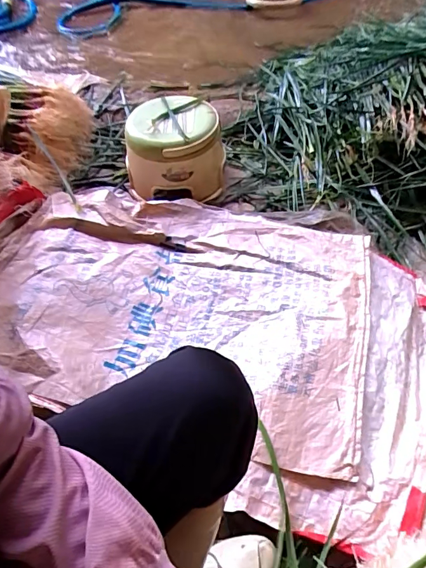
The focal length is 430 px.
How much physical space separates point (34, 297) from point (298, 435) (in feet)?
1.965

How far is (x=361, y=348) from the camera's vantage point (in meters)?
0.796

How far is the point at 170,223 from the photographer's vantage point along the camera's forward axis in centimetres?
105.1

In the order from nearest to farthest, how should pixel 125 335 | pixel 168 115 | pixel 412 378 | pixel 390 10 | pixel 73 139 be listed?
pixel 412 378, pixel 125 335, pixel 168 115, pixel 73 139, pixel 390 10

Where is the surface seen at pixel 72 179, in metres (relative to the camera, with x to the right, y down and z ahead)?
(-0.426, -0.316, 1.292)

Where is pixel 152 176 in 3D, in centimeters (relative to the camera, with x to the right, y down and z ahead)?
(-15.7, -27.9, 110.7)

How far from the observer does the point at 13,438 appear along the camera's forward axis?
344 mm

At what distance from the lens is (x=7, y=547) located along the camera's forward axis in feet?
1.128

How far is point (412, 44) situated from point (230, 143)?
0.582 meters

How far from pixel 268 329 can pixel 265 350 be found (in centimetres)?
5.1

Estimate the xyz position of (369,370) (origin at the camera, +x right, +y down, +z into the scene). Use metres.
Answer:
(0.282, 0.157, 0.771)

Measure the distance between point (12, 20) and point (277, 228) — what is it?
1913 mm

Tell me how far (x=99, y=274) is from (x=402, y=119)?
0.880 metres

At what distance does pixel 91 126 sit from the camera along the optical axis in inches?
56.09

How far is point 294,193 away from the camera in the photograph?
117.6cm

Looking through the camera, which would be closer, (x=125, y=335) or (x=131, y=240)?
(x=125, y=335)

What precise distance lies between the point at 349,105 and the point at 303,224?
458 millimetres

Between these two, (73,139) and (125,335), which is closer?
(125,335)

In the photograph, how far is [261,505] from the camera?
0.665 meters

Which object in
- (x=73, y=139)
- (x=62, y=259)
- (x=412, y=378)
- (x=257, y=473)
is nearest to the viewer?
(x=257, y=473)

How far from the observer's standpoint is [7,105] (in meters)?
1.203

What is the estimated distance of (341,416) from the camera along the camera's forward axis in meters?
0.727

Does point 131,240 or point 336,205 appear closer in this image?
point 131,240
